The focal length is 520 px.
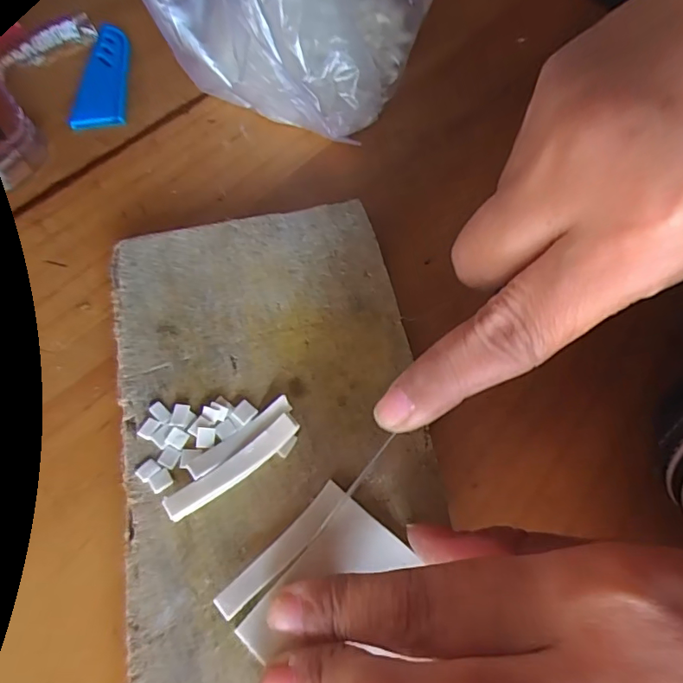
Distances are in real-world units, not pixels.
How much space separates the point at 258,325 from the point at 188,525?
0.238 ft

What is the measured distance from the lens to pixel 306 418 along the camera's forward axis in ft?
0.574

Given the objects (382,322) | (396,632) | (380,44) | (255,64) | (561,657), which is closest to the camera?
(561,657)

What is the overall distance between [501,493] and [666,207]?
0.108 m

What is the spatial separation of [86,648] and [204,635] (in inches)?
1.57

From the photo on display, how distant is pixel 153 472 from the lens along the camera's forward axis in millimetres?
164

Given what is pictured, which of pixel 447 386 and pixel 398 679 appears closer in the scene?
pixel 398 679

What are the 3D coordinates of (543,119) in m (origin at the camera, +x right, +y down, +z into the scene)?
(0.048, -0.053, 0.124)

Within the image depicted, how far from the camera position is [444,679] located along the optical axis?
10.0 cm

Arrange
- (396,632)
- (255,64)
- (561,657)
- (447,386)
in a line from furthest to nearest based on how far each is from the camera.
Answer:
(255,64) > (447,386) > (396,632) > (561,657)

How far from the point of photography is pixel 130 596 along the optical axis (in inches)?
5.78

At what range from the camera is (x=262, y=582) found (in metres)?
0.147

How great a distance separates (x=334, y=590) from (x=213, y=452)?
2.28 inches

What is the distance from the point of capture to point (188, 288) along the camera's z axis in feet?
0.652

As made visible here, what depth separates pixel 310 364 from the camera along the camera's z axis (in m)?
0.185

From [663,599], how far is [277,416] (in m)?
0.113

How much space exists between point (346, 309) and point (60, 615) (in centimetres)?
13.4

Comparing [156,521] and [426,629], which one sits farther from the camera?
[156,521]

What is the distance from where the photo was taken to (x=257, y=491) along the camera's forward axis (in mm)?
164

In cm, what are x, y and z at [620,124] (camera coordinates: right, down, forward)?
(5.8, -4.5, 10.7)

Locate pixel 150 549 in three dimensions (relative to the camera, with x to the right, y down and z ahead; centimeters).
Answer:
(-5.7, 6.2, 15.3)

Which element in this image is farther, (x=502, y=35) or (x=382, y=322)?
(x=502, y=35)

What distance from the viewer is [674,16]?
0.371 feet
